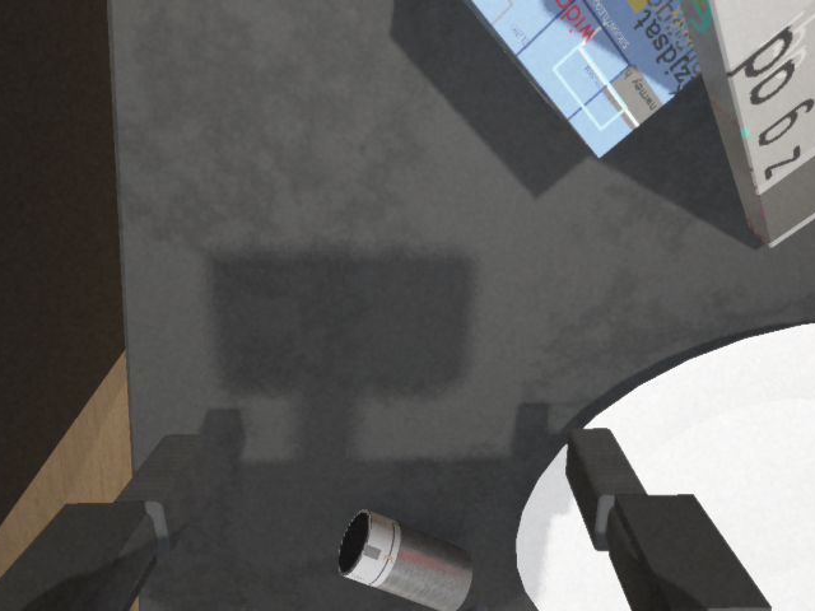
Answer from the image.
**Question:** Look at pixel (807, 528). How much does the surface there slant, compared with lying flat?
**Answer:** 0 degrees

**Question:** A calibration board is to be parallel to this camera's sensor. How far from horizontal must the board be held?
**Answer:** 31 degrees

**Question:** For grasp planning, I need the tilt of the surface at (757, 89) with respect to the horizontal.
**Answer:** 34 degrees

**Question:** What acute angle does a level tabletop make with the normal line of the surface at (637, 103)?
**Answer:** 90 degrees

